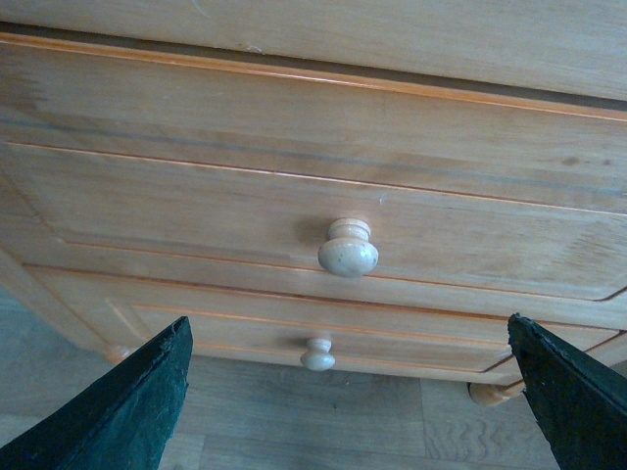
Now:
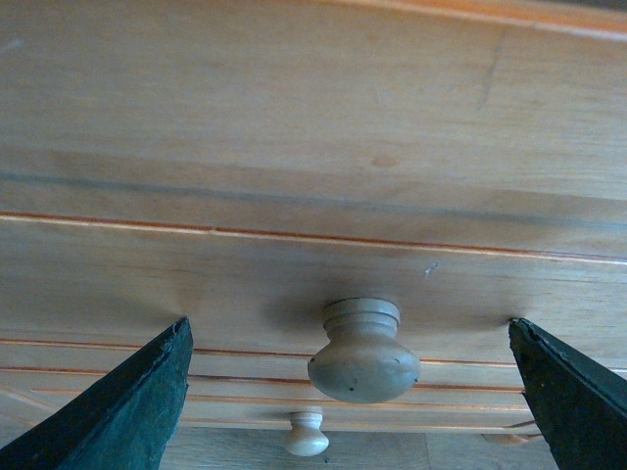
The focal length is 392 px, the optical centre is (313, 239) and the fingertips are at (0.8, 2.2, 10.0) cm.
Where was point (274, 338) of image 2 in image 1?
[300, 251]
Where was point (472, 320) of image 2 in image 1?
[413, 239]
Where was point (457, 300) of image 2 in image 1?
[400, 221]
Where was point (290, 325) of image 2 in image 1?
[309, 239]
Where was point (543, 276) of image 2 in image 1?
[442, 205]
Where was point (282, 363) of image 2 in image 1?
[304, 277]
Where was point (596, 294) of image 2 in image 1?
[476, 219]
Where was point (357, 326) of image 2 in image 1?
[345, 231]
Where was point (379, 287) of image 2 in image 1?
[357, 210]
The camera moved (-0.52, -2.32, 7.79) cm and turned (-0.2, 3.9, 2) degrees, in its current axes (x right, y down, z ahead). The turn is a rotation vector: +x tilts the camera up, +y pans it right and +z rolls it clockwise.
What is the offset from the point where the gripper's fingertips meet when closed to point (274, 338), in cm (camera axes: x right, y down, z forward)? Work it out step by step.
Match in image 1: (300, 251)
Lens distortion: small
Without the rotation = (300, 251) rotated by (0.2, -3.9, -2) degrees = (274, 251)
Parallax in y = 251 - 338 = -87 px
Pixels from centre = 251 - 239 = 12 px
Depth = (focal length · move down - pixels from centre · move ahead) / parallax = (392 · (-2.32) - 12 · 7.79) / (-87) = (-909.44 - 93.48) / (-87) = -1002.92 / (-87) = 11.5 cm
Right of the camera = (x - centre x) · depth / focal length = (274 - 313) · 11.5 / 392 = -1.1 cm
Down from the camera = (y - centre y) · depth / focal length = (338 - 239) · 11.5 / 392 = 2.9 cm
Offset = (right, down, depth) - fingertips = (-1.1, 2.9, 11.5) - (0.8, 2.2, 10.0) = (-1.9, 0.7, 1.5) cm
Would the fingertips close on that exact spot? maybe
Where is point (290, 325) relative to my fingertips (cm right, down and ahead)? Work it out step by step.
Match in image 1: (309, 239)
Lens distortion: small
Without the rotation = (309, 239) rotated by (0.2, -3.9, -2) degrees = (282, 238)
Parallax in y = 238 - 325 = -87 px
Pixels from centre = 238 - 239 = -1 px
Depth = (focal length · move down - pixels from centre · move ahead) / parallax = (392 · (-2.32) - (-1) · 7.79) / (-87) = (-909.44 - (-7.79)) / (-87) = -901.65 / (-87) = 10.4 cm
Right of the camera = (x - centre x) · depth / focal length = (290 - 313) · 10.4 / 392 = -0.6 cm
Down from the camera = (y - centre y) · depth / focal length = (325 - 239) · 10.4 / 392 = 2.3 cm
Offset = (right, down, depth) - fingertips = (-0.6, 2.3, 10.4) - (0.8, 2.2, 10.0) = (-1.4, 0.1, 0.4) cm
Would the fingertips close on that exact spot? yes
